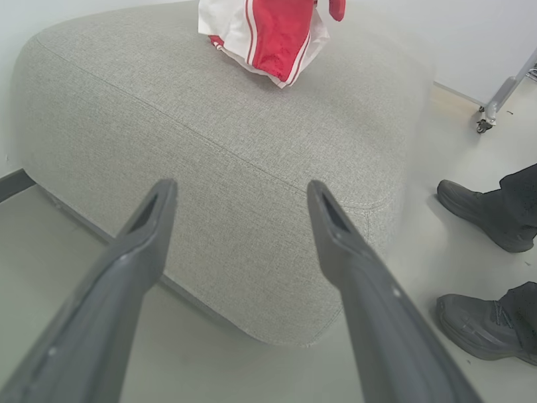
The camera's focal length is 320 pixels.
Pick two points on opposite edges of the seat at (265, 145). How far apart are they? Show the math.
Physical size ≈ 51.9 cm
Edges: (58, 23), (399, 224)
Size in pixels = √((399 - 58)² + (224 - 23)²) = 396 px
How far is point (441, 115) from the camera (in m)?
1.479
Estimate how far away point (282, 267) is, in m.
0.343
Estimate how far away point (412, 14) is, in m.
1.457
